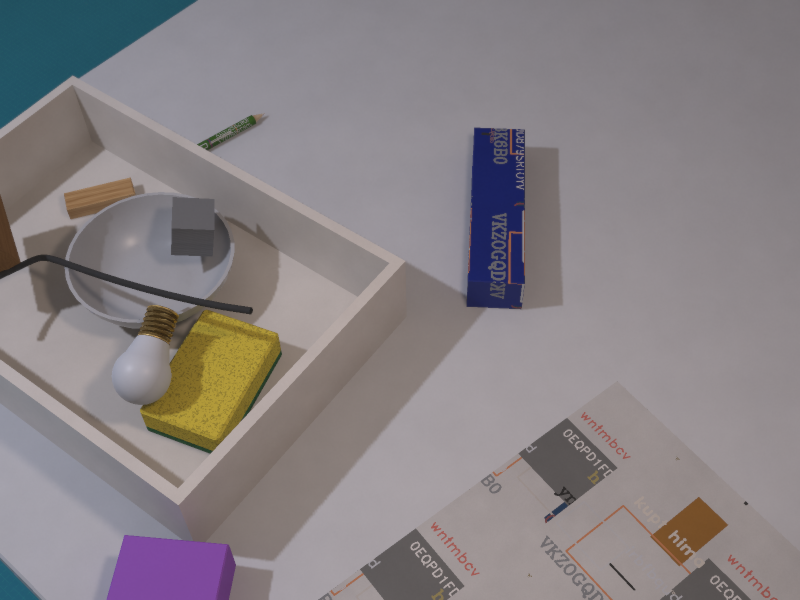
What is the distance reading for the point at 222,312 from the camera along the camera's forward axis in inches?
35.29

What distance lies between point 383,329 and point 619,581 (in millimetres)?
270

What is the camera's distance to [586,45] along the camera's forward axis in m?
1.10

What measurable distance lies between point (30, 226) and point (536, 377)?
1.564ft

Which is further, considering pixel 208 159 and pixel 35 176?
pixel 35 176

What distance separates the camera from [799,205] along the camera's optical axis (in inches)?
37.87

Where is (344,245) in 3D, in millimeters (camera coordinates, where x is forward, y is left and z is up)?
(858, 45, 44)

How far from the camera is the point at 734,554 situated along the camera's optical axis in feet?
2.50

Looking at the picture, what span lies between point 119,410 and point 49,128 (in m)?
0.29

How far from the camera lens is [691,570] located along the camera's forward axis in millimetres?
755

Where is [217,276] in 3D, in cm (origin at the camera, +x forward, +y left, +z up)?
(90.0, 15.6, 2.0)

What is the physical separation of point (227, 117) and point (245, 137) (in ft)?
0.12

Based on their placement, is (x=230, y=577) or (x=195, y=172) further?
(x=195, y=172)

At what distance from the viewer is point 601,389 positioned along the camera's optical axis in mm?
847

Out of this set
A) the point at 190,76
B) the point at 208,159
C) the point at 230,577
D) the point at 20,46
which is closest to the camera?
the point at 230,577

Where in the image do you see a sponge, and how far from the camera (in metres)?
(213,381), 0.819 metres

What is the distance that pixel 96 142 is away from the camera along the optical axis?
1018mm

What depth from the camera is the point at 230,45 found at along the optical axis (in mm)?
1110
